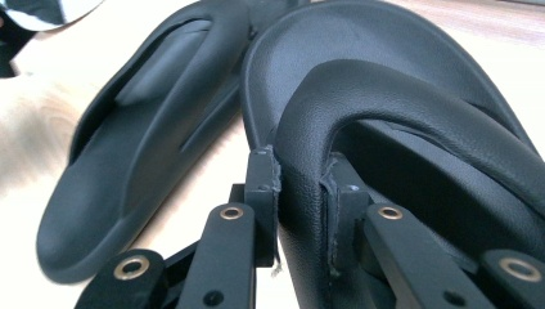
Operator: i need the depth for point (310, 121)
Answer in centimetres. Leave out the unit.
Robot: 9.2
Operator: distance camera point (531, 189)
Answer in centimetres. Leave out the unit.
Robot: 8.5
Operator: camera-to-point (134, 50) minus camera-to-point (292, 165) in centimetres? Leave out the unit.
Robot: 20.5
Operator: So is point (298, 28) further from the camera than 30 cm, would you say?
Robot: No.
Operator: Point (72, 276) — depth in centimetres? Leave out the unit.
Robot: 18.4
